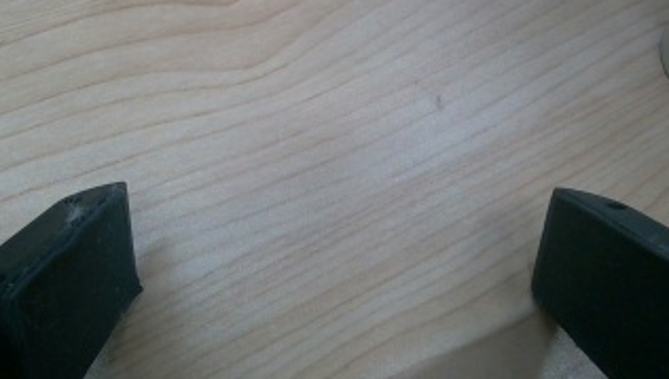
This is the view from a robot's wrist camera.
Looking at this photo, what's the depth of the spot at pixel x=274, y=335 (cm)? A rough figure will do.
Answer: 9 cm.
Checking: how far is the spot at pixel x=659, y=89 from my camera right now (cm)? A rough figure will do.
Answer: 13 cm.
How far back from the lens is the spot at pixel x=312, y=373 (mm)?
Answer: 91 mm.
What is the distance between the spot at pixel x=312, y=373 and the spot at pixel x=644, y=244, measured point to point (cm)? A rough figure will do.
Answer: 6 cm.
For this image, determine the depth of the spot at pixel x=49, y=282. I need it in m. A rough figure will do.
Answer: 0.06 m.
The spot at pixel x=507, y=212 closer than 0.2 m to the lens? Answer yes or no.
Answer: Yes.
